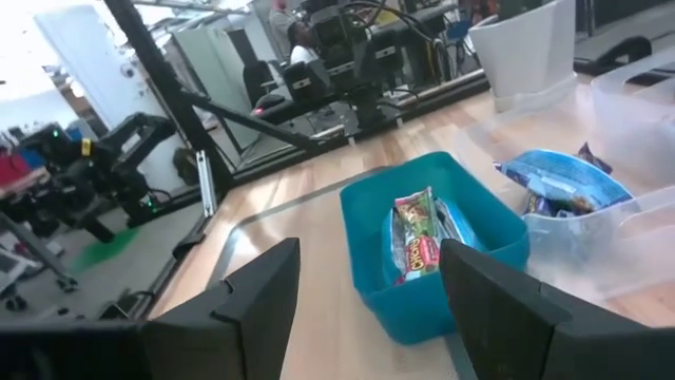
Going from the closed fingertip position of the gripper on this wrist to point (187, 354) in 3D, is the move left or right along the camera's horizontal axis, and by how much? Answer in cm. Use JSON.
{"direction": "left", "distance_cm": 3.0}

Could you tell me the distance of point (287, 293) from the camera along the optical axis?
0.289 feet

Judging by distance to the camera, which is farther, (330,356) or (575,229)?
(330,356)

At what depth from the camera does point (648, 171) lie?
320 millimetres

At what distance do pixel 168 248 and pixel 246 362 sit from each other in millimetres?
655

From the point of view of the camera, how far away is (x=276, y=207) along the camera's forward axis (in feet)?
1.990

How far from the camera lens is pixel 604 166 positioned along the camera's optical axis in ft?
1.104

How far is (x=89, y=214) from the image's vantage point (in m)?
0.673

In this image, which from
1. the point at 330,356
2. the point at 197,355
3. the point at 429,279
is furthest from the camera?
the point at 330,356

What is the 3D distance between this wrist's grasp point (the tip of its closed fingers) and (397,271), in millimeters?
208

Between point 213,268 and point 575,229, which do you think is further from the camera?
point 213,268

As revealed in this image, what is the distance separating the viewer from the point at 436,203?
0.358 metres

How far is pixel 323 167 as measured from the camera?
0.681m

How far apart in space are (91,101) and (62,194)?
3.083 meters

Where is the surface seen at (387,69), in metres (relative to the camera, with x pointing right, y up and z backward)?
(0.079, 0.194, -0.541)

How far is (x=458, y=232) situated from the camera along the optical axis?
1.008 ft

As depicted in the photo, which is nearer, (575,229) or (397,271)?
(575,229)

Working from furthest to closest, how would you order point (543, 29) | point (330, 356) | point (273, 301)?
point (543, 29), point (330, 356), point (273, 301)

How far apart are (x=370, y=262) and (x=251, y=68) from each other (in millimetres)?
3315

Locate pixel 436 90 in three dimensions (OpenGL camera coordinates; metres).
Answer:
(0.214, 0.220, -0.742)

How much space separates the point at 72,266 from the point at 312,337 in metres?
3.495

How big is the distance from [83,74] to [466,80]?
11.577 feet

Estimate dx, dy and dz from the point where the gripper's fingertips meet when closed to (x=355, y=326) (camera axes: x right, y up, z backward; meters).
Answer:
(0.005, -0.101, -0.194)

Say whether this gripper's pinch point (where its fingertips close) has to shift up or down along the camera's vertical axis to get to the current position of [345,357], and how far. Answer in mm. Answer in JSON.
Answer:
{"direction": "down", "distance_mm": 117}

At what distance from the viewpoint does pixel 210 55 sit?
3.411 m

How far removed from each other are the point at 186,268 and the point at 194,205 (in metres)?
0.292

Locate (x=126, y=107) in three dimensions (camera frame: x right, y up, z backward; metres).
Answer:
(-2.015, 0.803, -3.227)
